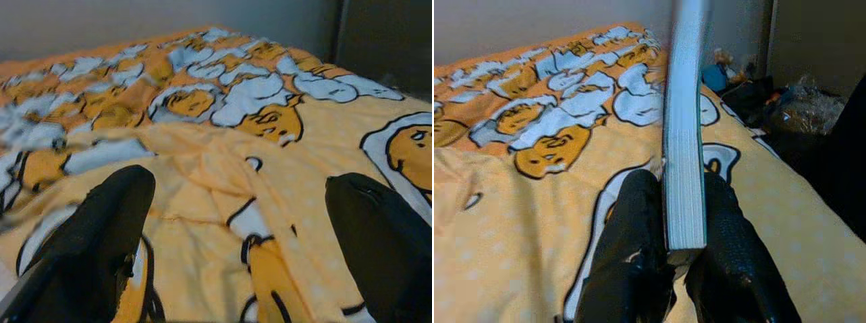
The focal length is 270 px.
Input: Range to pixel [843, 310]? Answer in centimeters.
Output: About 21.5 cm.
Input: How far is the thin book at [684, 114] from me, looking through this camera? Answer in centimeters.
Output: About 7.5 cm.
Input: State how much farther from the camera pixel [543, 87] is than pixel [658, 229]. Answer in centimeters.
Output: About 63.1 cm.
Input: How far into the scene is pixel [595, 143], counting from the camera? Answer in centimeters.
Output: About 41.4 cm.
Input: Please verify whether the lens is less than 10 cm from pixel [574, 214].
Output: No.
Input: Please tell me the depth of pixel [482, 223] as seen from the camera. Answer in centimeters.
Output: About 30.2 cm.
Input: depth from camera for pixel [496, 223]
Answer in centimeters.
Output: About 30.3 cm.
